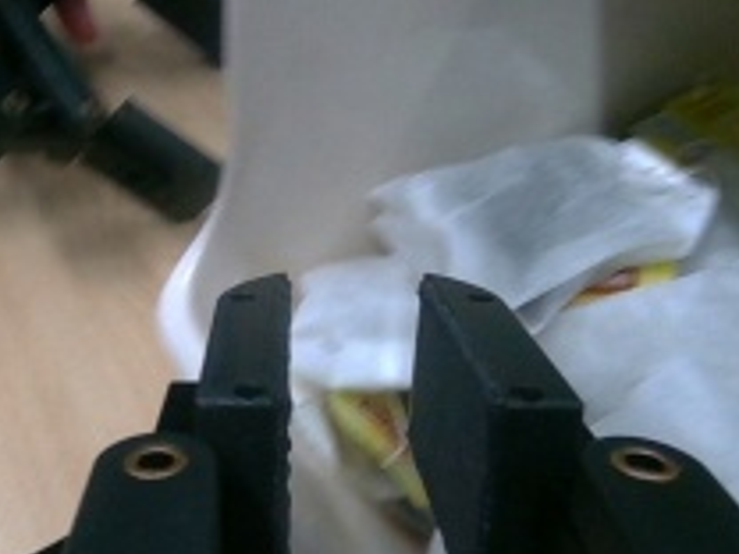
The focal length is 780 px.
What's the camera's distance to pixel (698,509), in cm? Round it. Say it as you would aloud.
Seven centimetres
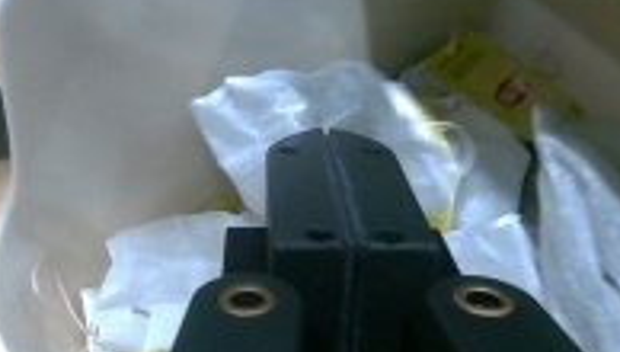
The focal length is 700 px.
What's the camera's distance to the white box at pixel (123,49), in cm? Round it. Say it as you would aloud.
Eleven centimetres
